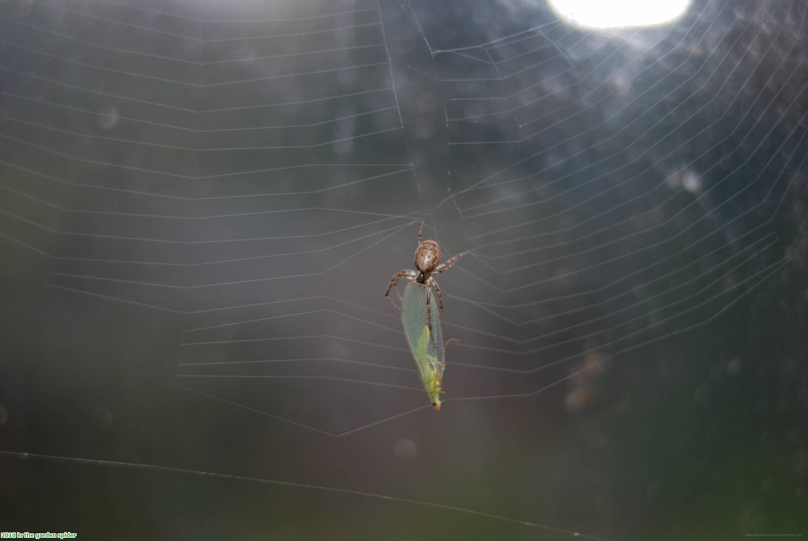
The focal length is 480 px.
In camera coordinates, the brown spider at [424, 272] has a depth of 6.1 cm.
Judging from the image, the brown spider at [424, 272] is about 1.4 cm long.
